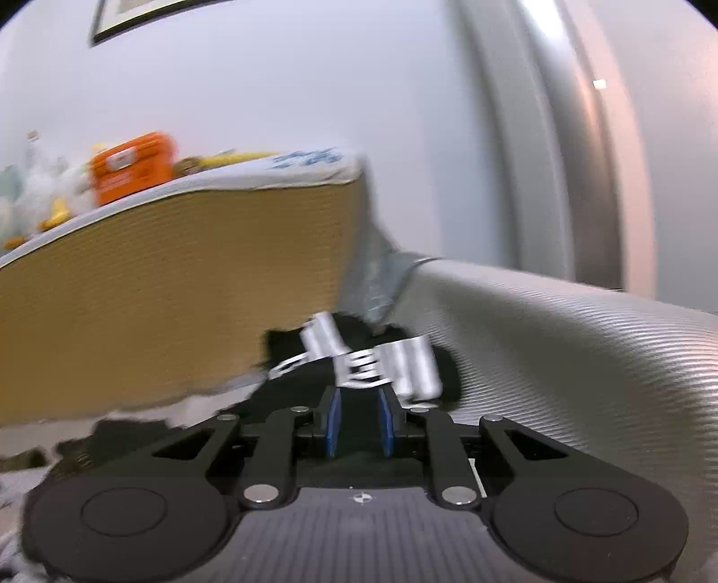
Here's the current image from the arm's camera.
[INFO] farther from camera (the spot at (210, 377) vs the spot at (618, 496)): the spot at (210, 377)
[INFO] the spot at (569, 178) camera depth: 0.574m
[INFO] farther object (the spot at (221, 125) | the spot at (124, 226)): the spot at (221, 125)
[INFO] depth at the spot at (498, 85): 0.669m
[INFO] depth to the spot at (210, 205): 0.596m
